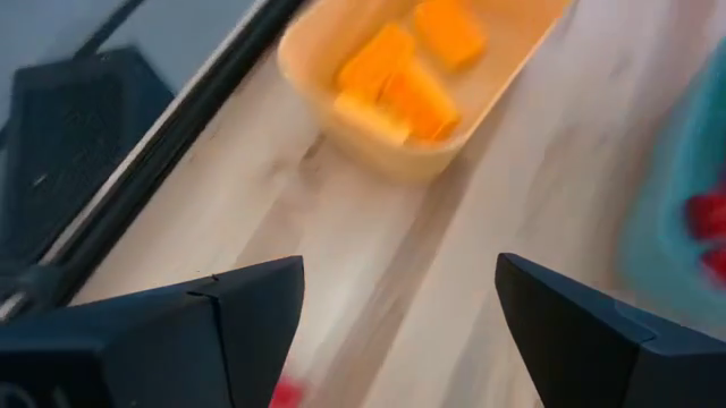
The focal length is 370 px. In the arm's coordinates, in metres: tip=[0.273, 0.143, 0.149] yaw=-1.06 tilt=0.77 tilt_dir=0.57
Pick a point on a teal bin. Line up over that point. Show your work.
Teal bin: at (666, 277)
Going straight down, the gripper lands at: (394, 326)
Offset right in the picture ≈ 0.154 m
Offset up in the picture ≈ 0.021 m
Picture right, in the arm's axes = (cos(yaw), sin(yaw)) = (cos(-1.06), sin(-1.06)) = (0.489, -0.872)
Picture up, in the arm's axes = (-sin(yaw), cos(yaw)) = (0.872, 0.489)
Move = offset right × picture right + offset up × picture up = 0.154 × (0.489, -0.872) + 0.021 × (0.872, 0.489) = (0.094, -0.124) m
Target = tip + move = (0.273, 0.143) + (0.094, -0.124) = (0.367, 0.019) m
Distance to move = √(0.094² + (-0.124)²) = 0.156 m
Lined up already (within 0.02 m)? 0.156 ≥ 0.02, so no
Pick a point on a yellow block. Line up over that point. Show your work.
Yellow block: at (364, 74)
Going straight down, the gripper lands at: (394, 326)
Offset right in the picture ≈ -0.019 m
Offset up in the picture ≈ 0.200 m
Picture right, in the arm's axes = (cos(yaw), sin(yaw)) = (cos(-1.06), sin(-1.06)) = (0.489, -0.872)
Picture up, in the arm's axes = (-sin(yaw), cos(yaw)) = (0.872, 0.489)
Move = offset right × picture right + offset up × picture up = -0.019 × (0.489, -0.872) + 0.200 × (0.872, 0.489) = (0.165, 0.114) m
Target = tip + move = (0.273, 0.143) + (0.165, 0.114) = (0.438, 0.257) m
Distance to move = √(0.165² + 0.114²) = 0.201 m
Lined up already (within 0.02 m)? 0.201 ≥ 0.02, so no
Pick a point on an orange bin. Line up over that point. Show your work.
Orange bin: at (329, 33)
Going straight down, the gripper lands at: (394, 326)
Offset right in the picture ≈ -0.044 m
Offset up in the picture ≈ 0.207 m
Picture right, in the arm's axes = (cos(yaw), sin(yaw)) = (cos(-1.06), sin(-1.06)) = (0.489, -0.872)
Picture up, in the arm's axes = (-sin(yaw), cos(yaw)) = (0.872, 0.489)
Move = offset right × picture right + offset up × picture up = -0.044 × (0.489, -0.872) + 0.207 × (0.872, 0.489) = (0.159, 0.140) m
Target = tip + move = (0.273, 0.143) + (0.159, 0.140) = (0.432, 0.283) m
Distance to move = √(0.159² + 0.140²) = 0.212 m
Lined up already (within 0.02 m)? 0.212 ≥ 0.02, so no
